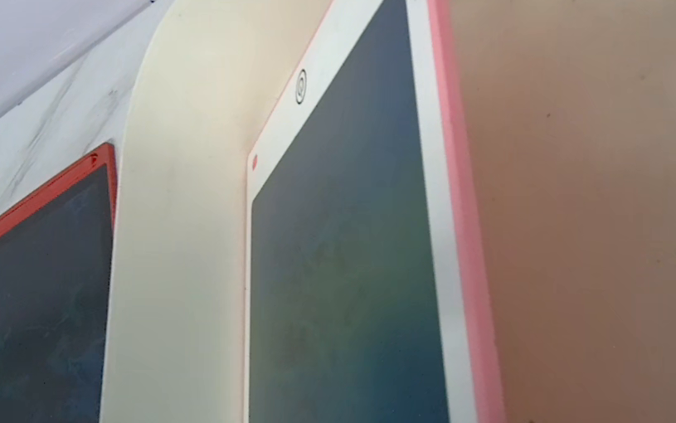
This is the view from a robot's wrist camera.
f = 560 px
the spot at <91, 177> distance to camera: 15 inches
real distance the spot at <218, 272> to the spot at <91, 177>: 7 inches
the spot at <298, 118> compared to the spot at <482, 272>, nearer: the spot at <482, 272>
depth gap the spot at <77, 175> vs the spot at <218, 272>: 6 inches
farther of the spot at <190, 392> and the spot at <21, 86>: the spot at <21, 86>
